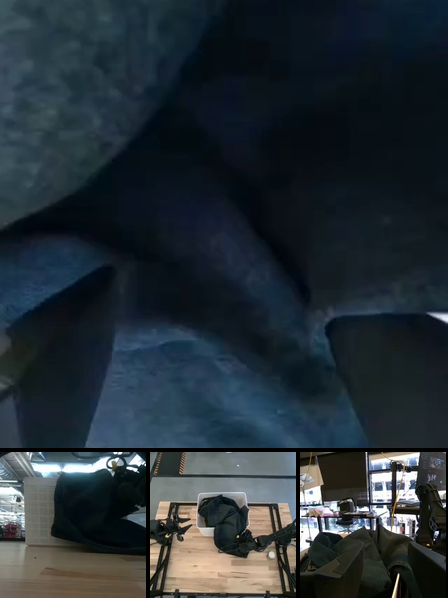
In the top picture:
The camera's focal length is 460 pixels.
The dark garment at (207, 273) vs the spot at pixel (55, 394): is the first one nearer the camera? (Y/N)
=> N
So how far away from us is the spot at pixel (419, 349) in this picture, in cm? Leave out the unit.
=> 7.5
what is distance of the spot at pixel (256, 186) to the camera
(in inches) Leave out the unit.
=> 4.5
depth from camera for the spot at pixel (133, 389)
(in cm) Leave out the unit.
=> 12.0
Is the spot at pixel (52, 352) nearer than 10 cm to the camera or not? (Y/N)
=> Y
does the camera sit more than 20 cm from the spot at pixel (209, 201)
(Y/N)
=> N
